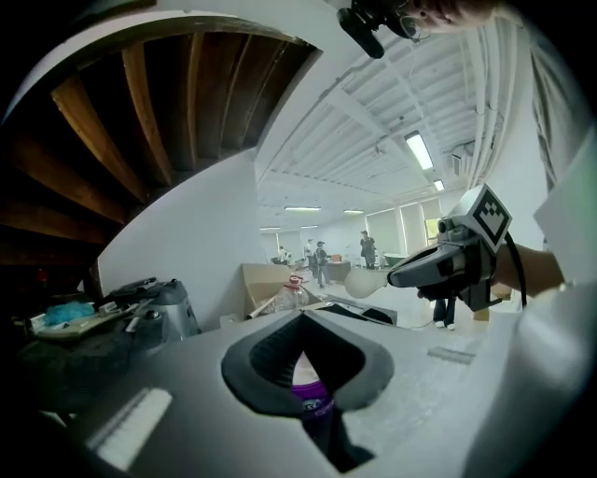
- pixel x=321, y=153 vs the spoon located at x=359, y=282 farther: pixel x=321, y=153
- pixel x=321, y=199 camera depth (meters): 3.99
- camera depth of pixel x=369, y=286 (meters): 0.19
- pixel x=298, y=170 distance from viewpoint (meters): 2.39
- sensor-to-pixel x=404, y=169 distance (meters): 2.39
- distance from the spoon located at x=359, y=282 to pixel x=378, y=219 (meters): 5.51
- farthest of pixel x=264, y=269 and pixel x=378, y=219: pixel x=378, y=219
